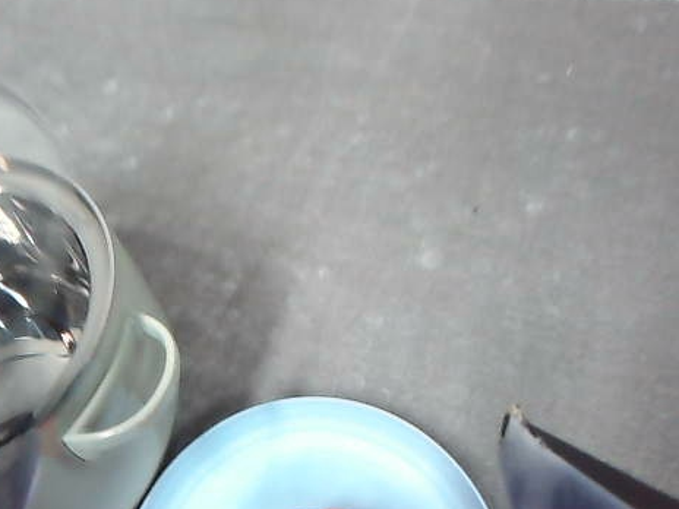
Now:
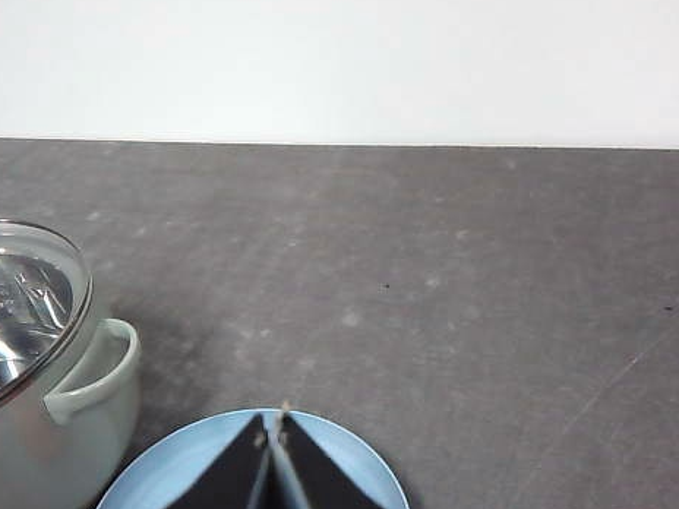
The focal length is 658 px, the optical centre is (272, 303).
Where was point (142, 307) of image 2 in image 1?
[174, 228]
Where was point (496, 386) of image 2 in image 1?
[610, 368]
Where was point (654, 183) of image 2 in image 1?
out of view
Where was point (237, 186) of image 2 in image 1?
[285, 48]
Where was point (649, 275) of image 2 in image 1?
out of view
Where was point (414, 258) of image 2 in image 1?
[511, 169]
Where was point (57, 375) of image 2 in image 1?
[77, 408]
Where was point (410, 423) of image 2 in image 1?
[500, 414]
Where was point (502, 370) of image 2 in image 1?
[619, 346]
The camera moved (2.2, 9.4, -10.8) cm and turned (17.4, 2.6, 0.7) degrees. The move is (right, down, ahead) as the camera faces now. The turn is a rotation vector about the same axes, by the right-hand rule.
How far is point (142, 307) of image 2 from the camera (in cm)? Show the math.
In image 1: (174, 228)
Lens distortion: small
Without the rotation = (174, 228) rotated by (-17.4, -2.6, -0.7) degrees = (142, 431)
Parallax in y = 431 - 307 = 124 px
Pixels from centre = 431 - 303 = 128 px
Depth = (focal length * move down - pixels from centre * move ahead) / parallax = (658 * 9.4 - 128 * (-10.8)) / 124 = (6185.2 - (-1382.4)) / 124 = 7567.6 / 124 = 61.0 cm
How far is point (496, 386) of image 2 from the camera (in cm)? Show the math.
In image 1: (610, 368)
Lens distortion: small
Without the rotation = (610, 368) rotated by (-17.4, -2.6, -0.7) degrees = (600, 574)
Parallax in y = 574 - 386 = 188 px
Pixels from centre = 574 - 303 = 271 px
Depth = (focal length * move down - pixels from centre * move ahead) / parallax = (658 * 9.4 - 271 * (-10.8)) / 188 = (6185.2 - (-2926.8)) / 188 = 9112 / 188 = 48.5 cm
